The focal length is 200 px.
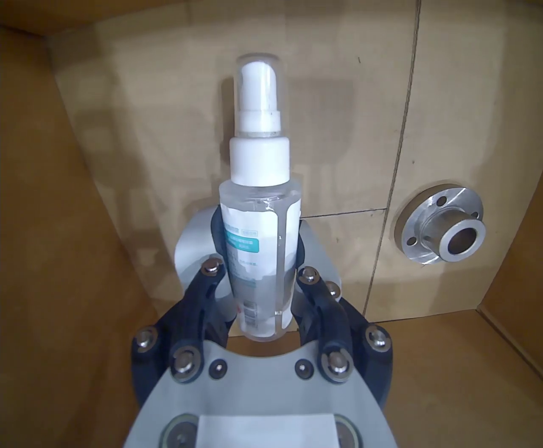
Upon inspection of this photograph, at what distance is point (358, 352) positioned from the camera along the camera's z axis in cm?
6.9

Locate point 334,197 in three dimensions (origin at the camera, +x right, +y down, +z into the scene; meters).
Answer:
(0.056, -0.023, 0.160)

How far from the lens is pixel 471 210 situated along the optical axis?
0.152 metres

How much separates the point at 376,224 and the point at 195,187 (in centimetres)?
15.2

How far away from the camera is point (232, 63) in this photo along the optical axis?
12.0 cm

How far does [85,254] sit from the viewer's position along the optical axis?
144mm

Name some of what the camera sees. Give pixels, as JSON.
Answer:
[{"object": "clear plastic spray bottle", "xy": [260, 162]}]

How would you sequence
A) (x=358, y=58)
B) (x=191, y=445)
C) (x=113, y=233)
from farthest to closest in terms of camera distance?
1. (x=113, y=233)
2. (x=358, y=58)
3. (x=191, y=445)

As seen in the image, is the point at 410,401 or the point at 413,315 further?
the point at 413,315

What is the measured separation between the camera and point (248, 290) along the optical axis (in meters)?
0.115

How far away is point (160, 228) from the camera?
0.575 ft

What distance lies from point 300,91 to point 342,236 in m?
0.115

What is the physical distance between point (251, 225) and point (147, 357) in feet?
0.209

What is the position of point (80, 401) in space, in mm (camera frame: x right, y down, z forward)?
(-121, 115, 118)

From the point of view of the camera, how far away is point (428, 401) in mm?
150

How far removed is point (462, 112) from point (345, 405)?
0.615 feet

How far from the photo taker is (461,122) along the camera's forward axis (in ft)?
0.430

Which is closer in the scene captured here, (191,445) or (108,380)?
(191,445)
